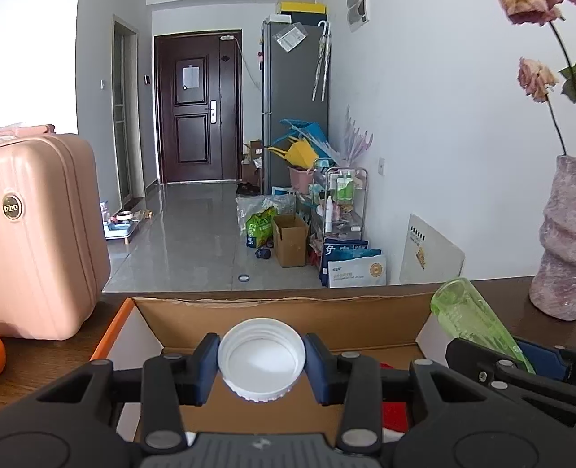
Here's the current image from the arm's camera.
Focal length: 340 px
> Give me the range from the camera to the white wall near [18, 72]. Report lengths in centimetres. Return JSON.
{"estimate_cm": 179}
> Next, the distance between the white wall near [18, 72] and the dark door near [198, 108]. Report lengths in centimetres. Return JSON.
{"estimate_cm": 260}
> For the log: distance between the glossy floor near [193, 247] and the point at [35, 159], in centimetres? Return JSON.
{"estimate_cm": 236}
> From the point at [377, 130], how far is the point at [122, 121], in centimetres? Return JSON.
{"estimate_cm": 277}
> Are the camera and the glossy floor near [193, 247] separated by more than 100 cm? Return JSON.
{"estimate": true}
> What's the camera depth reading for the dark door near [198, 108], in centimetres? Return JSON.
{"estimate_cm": 419}
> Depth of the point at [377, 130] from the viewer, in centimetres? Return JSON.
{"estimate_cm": 175}
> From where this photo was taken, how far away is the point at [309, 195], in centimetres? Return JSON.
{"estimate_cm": 232}
